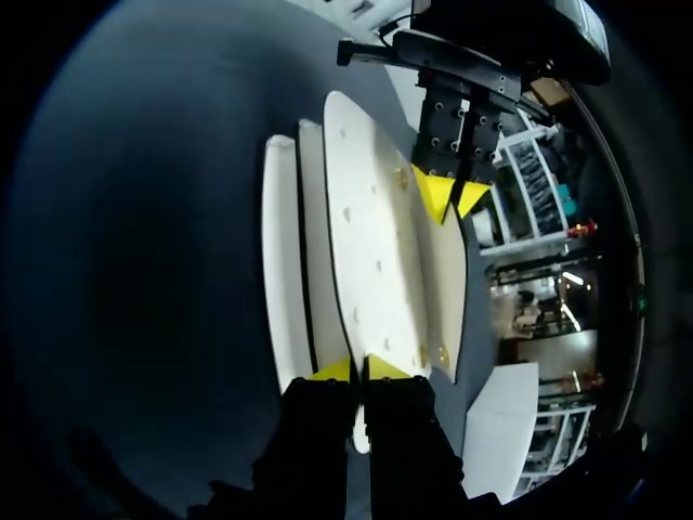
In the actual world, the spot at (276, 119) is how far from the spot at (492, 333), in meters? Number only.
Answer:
0.692
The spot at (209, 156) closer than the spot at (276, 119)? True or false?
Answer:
True
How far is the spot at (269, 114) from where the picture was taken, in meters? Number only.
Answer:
0.154
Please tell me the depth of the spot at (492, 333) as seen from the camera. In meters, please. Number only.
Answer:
0.570
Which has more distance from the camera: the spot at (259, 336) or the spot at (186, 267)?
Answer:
spot at (259, 336)
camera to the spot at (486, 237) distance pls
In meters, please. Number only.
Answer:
2.107
